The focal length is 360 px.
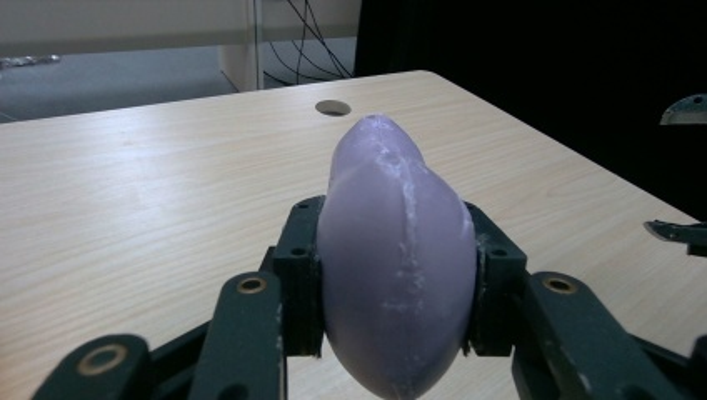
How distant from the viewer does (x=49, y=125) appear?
0.401 meters

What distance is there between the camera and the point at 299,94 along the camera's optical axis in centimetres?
54.3

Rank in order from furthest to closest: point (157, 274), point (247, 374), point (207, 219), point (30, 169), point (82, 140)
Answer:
point (82, 140)
point (30, 169)
point (207, 219)
point (157, 274)
point (247, 374)

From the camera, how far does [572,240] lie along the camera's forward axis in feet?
1.150

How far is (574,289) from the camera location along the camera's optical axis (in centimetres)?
6.7

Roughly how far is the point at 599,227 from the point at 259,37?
1.835 metres

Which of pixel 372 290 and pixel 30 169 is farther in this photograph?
pixel 30 169

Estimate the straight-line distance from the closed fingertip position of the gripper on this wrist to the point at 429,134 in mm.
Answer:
401

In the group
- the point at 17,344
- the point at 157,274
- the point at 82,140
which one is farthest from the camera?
the point at 82,140

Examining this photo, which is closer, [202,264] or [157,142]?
[202,264]

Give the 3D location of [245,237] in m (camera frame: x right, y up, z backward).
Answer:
(-0.090, -0.031, -0.304)

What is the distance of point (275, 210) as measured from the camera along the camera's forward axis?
13.16 inches

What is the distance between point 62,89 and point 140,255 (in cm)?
238.3

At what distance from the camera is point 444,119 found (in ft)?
1.756

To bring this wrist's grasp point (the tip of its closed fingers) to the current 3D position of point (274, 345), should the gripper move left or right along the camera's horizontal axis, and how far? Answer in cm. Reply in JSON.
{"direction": "left", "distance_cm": 2.2}

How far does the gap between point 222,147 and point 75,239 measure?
16.9 cm

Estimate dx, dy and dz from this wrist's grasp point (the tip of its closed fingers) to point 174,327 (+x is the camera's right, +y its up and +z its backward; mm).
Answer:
(-127, -76, -122)

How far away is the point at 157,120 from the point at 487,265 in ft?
1.516

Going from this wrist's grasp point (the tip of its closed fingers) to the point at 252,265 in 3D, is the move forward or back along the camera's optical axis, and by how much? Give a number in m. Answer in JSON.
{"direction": "forward", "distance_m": 0.169}

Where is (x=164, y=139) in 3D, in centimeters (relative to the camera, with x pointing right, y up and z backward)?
(-21.3, 6.9, -40.6)

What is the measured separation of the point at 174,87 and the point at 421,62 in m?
1.542

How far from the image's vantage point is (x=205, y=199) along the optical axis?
335mm

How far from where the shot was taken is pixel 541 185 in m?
0.422

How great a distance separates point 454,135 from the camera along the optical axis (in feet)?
1.622

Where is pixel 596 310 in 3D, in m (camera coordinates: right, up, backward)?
(0.041, -0.019, -0.061)

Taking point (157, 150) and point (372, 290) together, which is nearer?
point (372, 290)

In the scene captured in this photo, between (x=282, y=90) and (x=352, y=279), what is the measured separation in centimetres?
52.1
